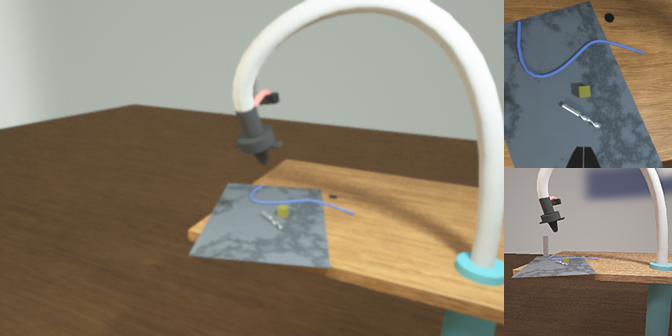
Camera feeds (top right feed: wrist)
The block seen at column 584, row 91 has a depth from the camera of 0.258 m.
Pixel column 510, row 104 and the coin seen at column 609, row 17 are 0.305 m apart.
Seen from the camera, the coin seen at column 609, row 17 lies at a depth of 0.317 m.
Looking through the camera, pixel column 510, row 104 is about 0.251 m away.
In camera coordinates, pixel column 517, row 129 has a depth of 0.247 m.
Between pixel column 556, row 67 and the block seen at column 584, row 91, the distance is 0.085 m.
